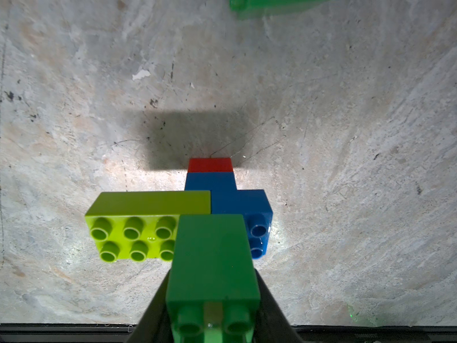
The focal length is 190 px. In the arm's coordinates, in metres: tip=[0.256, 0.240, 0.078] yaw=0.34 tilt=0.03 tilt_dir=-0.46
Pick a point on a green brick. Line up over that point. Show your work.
Green brick: at (132, 220)
Going straight down, the gripper lands at: (208, 188)
Offset right in the image ≈ -0.039 m
Offset up in the image ≈ 0.024 m, after correcting for the viewing angle (in raw pixels, the point is below the landing spot)
Image right, in the arm's axes = (cos(yaw), sin(yaw)) = (cos(0.34), sin(0.34)) = (0.943, 0.333)
Image up, in the arm's axes = (-sin(yaw), cos(yaw)) = (-0.333, 0.943)
Move = offset right × image right + offset up × image up = -0.039 × (0.943, 0.333) + 0.024 × (-0.333, 0.943) = (-0.045, 0.010) m
Goal = tip + move = (0.256, 0.240) + (-0.045, 0.010) = (0.211, 0.250) m
Distance to move = √((-0.045)² + 0.010²) = 0.046 m
Lined up before the move (within 0.02 m)? 0.046 ≥ 0.02, so no
